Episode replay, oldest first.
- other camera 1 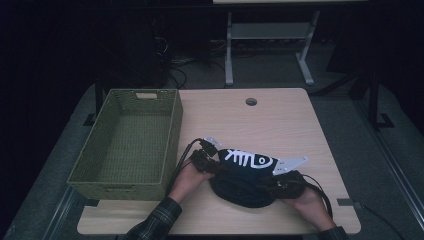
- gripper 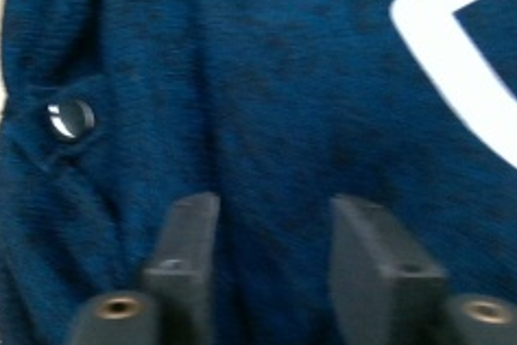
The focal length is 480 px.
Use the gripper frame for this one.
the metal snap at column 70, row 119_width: 0.5 in
